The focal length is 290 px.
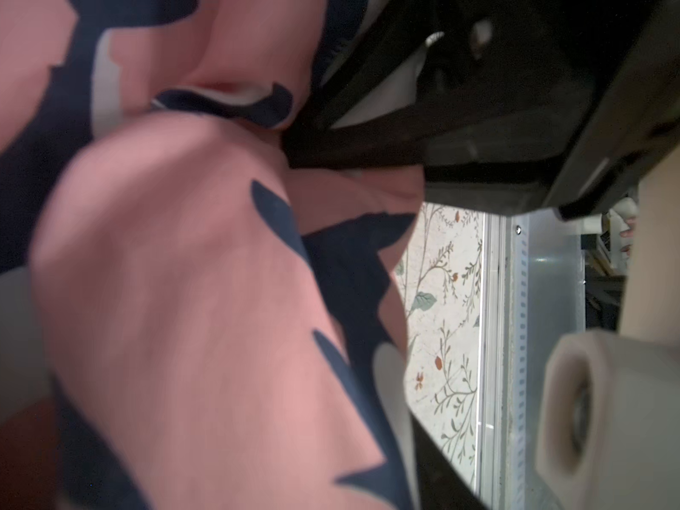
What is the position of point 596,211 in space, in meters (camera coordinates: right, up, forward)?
(0.083, 0.014, 0.102)

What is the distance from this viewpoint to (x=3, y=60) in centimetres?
4.7

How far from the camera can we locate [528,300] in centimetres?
34.9

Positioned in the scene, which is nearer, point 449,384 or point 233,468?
point 233,468

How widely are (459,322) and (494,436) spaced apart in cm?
12.2

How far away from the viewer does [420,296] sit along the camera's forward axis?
0.188 m

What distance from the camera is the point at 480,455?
248 millimetres

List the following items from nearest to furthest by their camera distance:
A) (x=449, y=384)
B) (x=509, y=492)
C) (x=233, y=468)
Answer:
1. (x=233, y=468)
2. (x=449, y=384)
3. (x=509, y=492)

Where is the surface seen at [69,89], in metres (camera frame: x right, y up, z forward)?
(-0.056, 0.032, 0.054)

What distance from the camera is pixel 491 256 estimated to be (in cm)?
28.0

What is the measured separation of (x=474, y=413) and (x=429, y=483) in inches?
8.70

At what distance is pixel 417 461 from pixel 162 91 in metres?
0.089

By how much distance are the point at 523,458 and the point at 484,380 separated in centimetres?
13.7

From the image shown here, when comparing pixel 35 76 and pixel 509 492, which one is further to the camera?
pixel 509 492

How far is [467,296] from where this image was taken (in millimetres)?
239

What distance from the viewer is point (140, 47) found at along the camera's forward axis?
5.9 cm

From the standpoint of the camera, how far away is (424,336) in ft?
0.624

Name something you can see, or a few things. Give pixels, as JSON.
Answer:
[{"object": "cloth", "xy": [192, 309]}]
